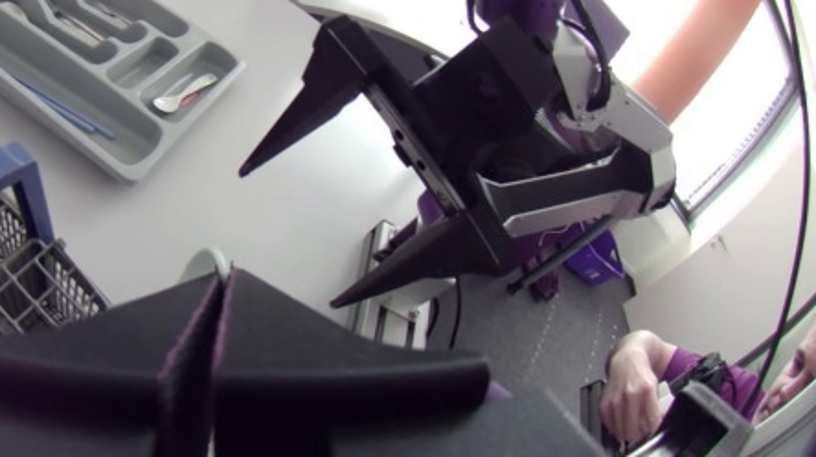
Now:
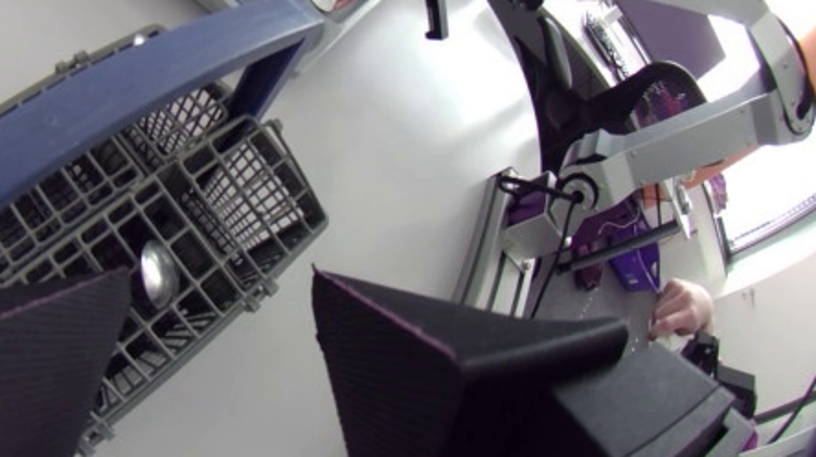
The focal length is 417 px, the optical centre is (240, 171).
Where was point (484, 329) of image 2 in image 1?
on the gripper
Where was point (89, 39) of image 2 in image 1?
out of view
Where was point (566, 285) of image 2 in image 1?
[524, 302]
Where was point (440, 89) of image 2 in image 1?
[300, 160]
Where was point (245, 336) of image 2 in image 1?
hidden
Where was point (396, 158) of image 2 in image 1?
[251, 239]
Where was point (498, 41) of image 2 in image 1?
hidden
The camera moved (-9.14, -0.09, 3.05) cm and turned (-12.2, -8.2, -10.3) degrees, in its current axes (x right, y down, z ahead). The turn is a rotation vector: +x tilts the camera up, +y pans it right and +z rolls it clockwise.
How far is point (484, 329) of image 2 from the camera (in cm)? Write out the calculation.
In image 1: it moves with the camera, so can't triangulate
Estimated depth ≈ 5.1 cm
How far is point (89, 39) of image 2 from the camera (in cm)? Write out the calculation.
In image 1: out of view, so can't triangulate
Estimated depth ≈ 34.5 cm
